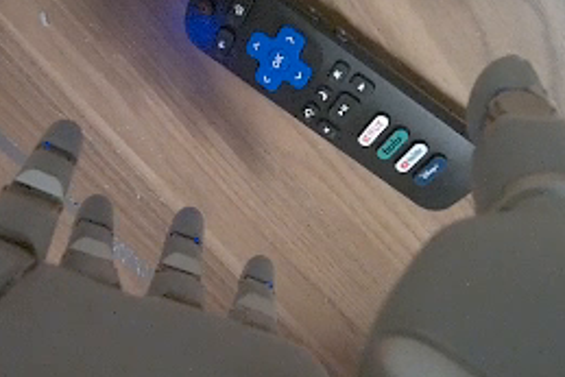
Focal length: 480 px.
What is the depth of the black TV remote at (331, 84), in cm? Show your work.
Physical size ≈ 3.7 cm
Endpoints: (304, 122), (360, 46)
Size in pixels = √((360 − 304)² + (122 − 46)²) = 94 px
Depth = focal length × physical size ÷ size in pixels = 480 × 3.7 ÷ 94 = 18.9 cm
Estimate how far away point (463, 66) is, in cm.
19.2
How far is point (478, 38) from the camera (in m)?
0.184
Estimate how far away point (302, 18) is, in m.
0.185
